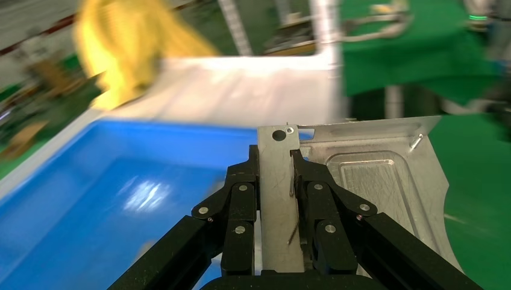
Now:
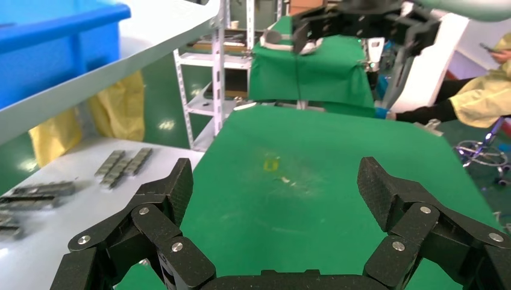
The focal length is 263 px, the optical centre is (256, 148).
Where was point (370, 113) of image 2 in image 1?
[488, 81]
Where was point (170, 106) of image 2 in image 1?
hidden
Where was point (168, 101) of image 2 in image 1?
hidden
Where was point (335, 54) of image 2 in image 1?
[428, 24]
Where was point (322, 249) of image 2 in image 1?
out of view
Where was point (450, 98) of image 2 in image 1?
out of view
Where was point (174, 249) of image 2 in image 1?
on the gripper
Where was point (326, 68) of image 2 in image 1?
[421, 45]
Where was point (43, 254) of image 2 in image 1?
out of view
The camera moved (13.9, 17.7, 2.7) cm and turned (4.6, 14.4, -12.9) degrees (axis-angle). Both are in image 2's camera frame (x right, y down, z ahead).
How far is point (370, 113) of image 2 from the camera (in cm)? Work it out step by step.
Same point in image 1: (488, 81)
Lens distortion: small
Corrected for the turn = (488, 81) rotated by (-4.6, -14.4, 12.9) degrees = (394, 149)
Disparity in y = 149 - 113 = 36 px
Pixels from centre = 149 - 148 = 1 px
Depth = (focal length * move down - pixels from centre * move ahead) / disparity = (263 * 17.7 - 1 * 2.7) / 36 = (4655.1 - 2.7) / 36 = 4652.4 / 36 = 129.2 cm
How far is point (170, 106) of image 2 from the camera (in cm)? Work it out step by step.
Same point in image 1: hidden, so can't triangulate
Estimated depth: about 229.3 cm
